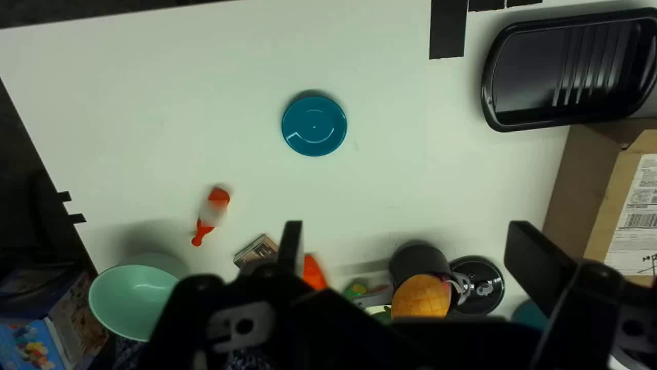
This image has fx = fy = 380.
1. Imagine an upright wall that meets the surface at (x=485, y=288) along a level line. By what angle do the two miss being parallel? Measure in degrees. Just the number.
83
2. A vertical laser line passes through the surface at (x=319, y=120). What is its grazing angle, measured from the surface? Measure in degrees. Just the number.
89
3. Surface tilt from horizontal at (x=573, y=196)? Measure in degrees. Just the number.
86
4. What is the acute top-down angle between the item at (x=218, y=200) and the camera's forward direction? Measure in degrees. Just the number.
37
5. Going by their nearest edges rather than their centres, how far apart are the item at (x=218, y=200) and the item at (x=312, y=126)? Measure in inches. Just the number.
5
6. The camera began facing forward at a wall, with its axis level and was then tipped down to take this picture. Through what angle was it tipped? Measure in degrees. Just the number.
62
